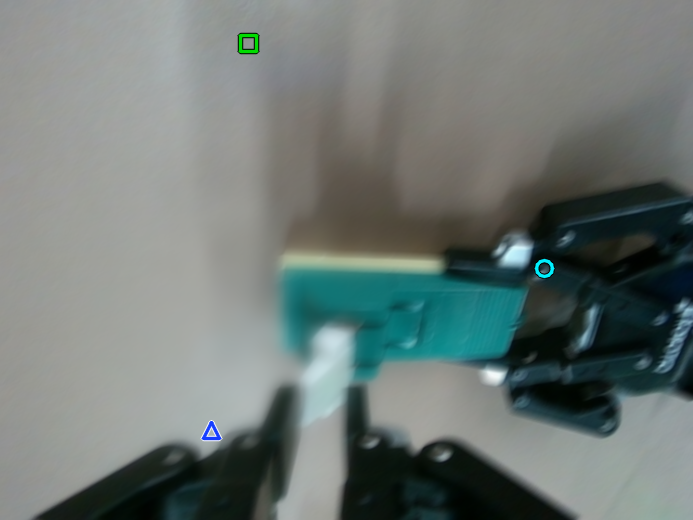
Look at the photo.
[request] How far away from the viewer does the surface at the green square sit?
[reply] Somewhere near 166 mm.
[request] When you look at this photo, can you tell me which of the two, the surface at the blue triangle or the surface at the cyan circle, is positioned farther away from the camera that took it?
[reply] It's the surface at the blue triangle.
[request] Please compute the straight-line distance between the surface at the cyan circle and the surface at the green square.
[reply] Looks like 160 mm.
